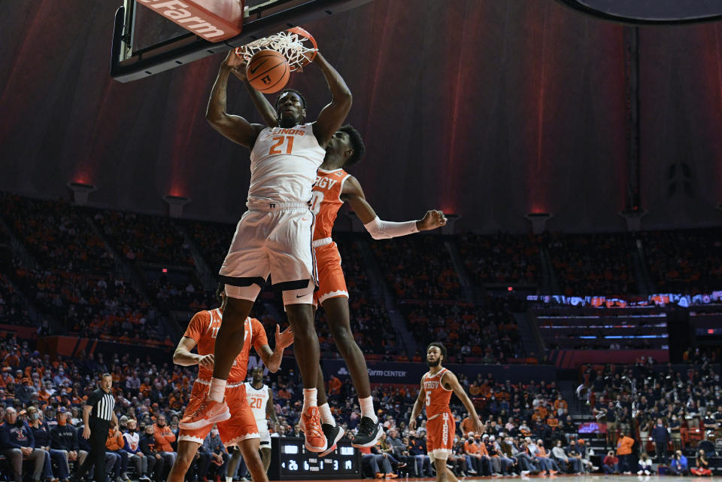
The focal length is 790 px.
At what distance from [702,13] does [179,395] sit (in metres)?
16.1

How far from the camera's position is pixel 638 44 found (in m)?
31.2

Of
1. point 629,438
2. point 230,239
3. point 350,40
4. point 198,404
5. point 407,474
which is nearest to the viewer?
point 198,404

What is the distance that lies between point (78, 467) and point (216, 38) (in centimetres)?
929

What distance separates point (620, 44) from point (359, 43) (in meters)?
10.4

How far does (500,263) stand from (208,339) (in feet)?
100

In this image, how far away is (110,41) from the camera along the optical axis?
2908 cm

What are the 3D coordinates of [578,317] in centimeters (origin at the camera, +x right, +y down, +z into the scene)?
(971, 340, 3525)

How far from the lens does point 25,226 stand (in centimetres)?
3034

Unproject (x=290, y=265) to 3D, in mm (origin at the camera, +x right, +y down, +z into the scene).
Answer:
(-502, 174, 5645)

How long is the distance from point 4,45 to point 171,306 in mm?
11264

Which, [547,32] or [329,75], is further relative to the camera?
[547,32]

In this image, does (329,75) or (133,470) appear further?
(133,470)

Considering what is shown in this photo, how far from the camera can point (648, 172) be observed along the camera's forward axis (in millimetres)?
36312

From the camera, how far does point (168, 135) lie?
33.3 m

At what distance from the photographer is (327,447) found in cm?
599

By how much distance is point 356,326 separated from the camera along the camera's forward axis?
32.8 m

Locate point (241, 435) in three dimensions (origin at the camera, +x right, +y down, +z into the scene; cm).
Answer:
(-122, 198, 806)

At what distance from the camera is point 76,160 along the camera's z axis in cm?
3325

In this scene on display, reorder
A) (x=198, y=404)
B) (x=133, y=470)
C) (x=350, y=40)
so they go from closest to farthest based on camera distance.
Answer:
(x=198, y=404)
(x=133, y=470)
(x=350, y=40)

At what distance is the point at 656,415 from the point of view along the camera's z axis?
25172 mm

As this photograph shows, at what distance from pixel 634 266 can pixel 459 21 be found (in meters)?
15.0

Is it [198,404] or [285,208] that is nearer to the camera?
[285,208]
